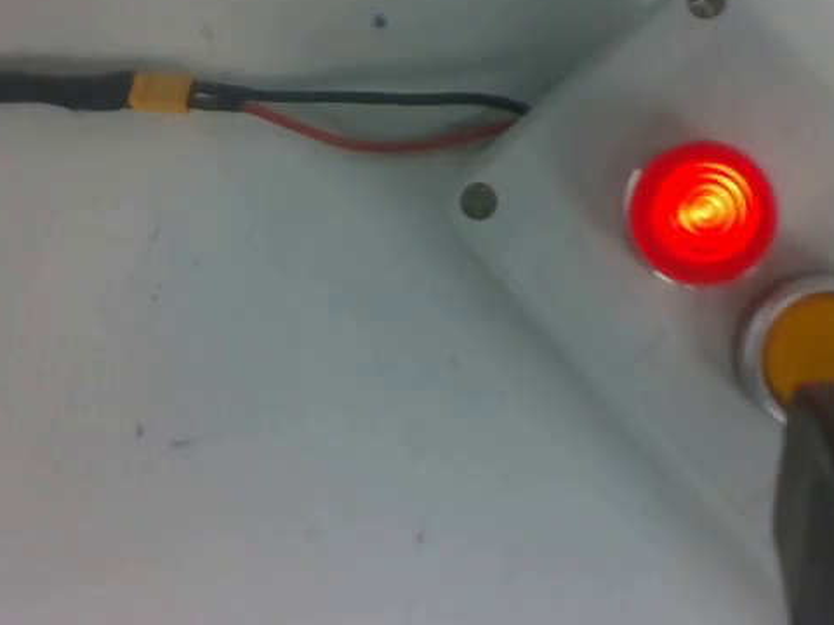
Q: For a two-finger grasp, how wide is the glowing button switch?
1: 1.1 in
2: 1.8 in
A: 1
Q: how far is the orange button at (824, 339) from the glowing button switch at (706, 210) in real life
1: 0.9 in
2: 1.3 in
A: 2
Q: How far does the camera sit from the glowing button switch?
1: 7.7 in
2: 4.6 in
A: 1
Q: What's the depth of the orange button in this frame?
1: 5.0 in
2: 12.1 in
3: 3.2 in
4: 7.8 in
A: 4
